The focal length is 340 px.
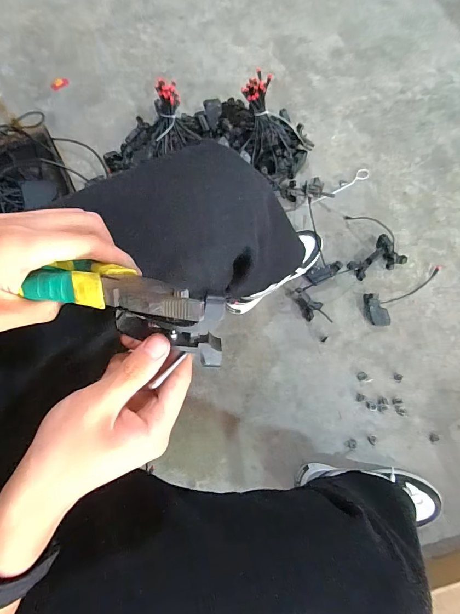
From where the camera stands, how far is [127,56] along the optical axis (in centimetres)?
101.6

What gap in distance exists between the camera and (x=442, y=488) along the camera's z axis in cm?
69.3

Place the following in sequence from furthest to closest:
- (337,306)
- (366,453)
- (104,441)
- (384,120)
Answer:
(384,120) > (337,306) > (366,453) > (104,441)

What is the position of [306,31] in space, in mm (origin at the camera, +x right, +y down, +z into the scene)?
(237, -847, 1053)

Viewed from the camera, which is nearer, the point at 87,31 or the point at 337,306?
the point at 337,306

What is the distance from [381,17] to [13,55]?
114.2 centimetres

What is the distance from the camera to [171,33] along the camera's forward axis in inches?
41.23

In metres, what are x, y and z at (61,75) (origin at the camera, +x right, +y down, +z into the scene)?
(-0.498, -0.684, 1.011)

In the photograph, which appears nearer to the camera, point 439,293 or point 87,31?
point 439,293

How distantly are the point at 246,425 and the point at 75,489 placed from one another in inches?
21.88

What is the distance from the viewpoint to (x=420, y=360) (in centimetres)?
75.4

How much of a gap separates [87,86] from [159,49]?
9.64 inches

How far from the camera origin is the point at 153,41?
1.043 m

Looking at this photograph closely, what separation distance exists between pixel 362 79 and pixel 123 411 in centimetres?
115.0

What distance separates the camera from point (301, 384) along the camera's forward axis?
2.458 feet

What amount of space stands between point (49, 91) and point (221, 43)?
532 mm

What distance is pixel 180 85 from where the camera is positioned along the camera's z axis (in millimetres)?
1011

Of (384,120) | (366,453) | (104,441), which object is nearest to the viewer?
(104,441)

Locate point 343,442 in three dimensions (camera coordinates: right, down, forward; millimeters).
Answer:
(238, 283, 715)

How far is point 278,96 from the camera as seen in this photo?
98.6cm

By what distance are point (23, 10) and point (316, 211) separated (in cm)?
114.1

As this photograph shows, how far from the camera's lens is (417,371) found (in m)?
0.748
